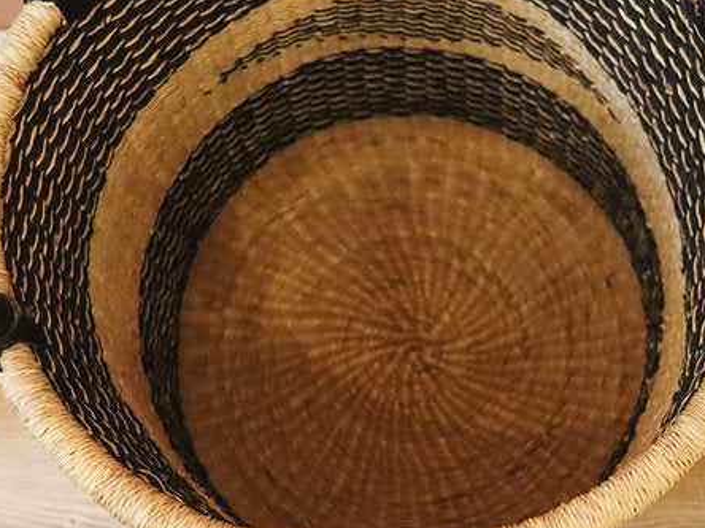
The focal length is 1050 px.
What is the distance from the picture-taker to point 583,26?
2.72ft

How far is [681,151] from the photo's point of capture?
2.61ft

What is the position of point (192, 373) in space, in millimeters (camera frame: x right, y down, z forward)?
(-140, 97, 972)

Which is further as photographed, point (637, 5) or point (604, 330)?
point (604, 330)

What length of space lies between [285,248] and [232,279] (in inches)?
2.2

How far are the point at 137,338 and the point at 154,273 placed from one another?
6 cm

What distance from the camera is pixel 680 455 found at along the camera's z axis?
2.07ft

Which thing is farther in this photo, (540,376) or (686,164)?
(540,376)

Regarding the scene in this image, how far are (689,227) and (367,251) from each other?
323 millimetres

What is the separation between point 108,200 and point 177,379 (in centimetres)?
18

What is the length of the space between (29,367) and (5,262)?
0.07 meters

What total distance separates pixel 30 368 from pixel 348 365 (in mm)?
352

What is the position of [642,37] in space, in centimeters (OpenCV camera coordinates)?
(22, -17, 78)

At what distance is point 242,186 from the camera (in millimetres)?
1019

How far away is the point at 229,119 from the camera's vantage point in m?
0.95

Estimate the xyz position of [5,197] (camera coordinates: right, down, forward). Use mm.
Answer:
(-223, -44, 722)

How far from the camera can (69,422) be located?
2.19 ft

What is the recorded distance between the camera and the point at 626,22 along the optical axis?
0.78m

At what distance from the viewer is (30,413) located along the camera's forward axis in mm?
668

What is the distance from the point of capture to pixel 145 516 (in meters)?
0.66
